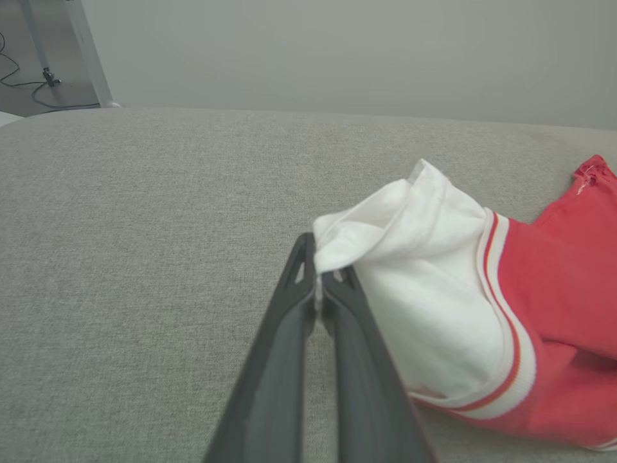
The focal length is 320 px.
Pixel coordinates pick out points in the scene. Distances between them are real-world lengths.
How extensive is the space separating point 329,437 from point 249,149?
24.7 centimetres

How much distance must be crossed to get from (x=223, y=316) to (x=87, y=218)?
0.137 metres

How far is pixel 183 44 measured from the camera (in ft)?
1.623

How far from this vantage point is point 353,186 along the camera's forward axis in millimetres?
277

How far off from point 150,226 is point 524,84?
2.293 feet

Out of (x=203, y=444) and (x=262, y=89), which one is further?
(x=262, y=89)

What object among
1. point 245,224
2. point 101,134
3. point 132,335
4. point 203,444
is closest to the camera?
point 203,444

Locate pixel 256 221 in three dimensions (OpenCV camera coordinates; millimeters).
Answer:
(-39, -8, 239)

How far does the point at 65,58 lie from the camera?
1.333m

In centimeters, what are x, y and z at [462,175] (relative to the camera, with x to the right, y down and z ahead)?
(15.1, -5.5, 30.8)

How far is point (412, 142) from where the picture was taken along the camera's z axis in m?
0.344

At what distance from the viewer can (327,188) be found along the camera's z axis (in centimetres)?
27.2

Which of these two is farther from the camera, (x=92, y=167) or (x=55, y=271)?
(x=92, y=167)

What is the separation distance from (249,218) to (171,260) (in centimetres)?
6.3

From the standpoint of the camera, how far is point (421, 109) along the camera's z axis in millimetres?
601

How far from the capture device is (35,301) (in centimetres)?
18.4

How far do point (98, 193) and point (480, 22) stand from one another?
0.603 metres

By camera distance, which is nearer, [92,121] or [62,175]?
[62,175]

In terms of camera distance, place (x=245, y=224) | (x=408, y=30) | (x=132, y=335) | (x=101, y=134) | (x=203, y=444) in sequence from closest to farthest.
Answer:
(x=203, y=444) → (x=132, y=335) → (x=245, y=224) → (x=101, y=134) → (x=408, y=30)

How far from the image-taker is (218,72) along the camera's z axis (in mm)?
530

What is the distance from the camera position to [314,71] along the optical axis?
531mm

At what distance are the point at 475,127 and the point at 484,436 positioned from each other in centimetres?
35.7

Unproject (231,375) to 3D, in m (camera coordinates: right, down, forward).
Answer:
(-0.041, 0.075, 0.166)
